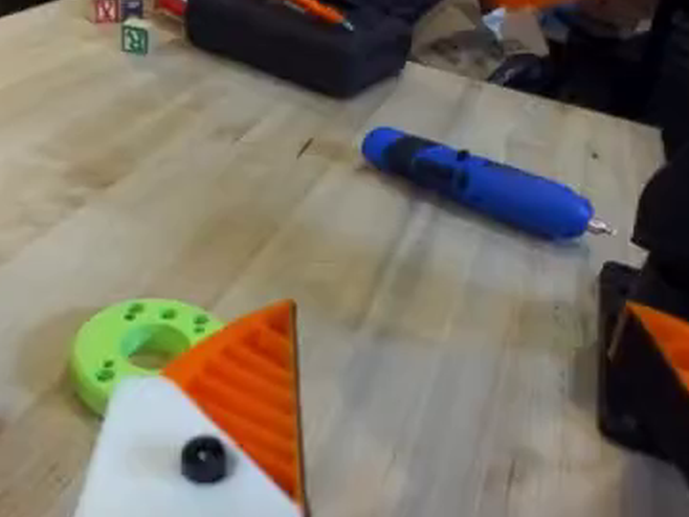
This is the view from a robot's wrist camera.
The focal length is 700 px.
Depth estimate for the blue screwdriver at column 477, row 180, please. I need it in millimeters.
Approximately 604mm.
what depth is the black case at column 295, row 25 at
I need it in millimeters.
Approximately 775mm.
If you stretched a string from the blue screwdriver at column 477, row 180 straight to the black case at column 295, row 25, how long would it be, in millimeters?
Approximately 305mm.
